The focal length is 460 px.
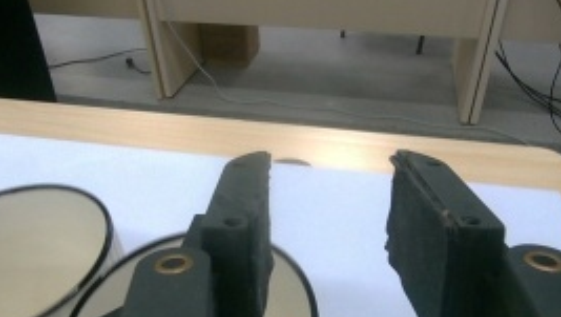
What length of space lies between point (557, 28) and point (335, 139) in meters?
1.30

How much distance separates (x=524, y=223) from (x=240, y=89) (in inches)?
67.09

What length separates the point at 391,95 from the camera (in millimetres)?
1873

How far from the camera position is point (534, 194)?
34.3 cm

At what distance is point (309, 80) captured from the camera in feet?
6.58

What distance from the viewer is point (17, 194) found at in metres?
0.21

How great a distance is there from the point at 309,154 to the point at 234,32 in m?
1.74

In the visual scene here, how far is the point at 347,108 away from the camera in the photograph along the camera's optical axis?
179.8 centimetres

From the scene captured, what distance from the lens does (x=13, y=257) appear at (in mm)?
223

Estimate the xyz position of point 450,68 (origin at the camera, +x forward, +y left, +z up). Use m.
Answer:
(2.058, -0.775, 0.412)

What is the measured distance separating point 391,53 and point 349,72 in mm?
303

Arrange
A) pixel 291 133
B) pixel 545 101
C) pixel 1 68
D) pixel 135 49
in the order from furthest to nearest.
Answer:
pixel 135 49 > pixel 545 101 > pixel 1 68 > pixel 291 133

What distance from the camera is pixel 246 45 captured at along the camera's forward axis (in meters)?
2.10

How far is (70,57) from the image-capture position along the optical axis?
2305mm

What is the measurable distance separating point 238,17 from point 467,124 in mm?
919

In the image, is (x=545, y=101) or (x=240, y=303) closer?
(x=240, y=303)

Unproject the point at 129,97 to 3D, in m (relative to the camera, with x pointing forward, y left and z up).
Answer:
(1.923, 0.633, 0.256)

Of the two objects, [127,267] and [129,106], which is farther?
[129,106]

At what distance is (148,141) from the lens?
46.1cm

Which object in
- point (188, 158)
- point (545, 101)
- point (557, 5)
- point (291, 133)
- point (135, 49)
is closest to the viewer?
point (188, 158)

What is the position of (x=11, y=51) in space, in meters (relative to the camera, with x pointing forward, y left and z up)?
(1.439, 0.844, 0.337)

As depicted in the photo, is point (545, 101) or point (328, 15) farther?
point (545, 101)

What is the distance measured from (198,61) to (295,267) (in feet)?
6.66
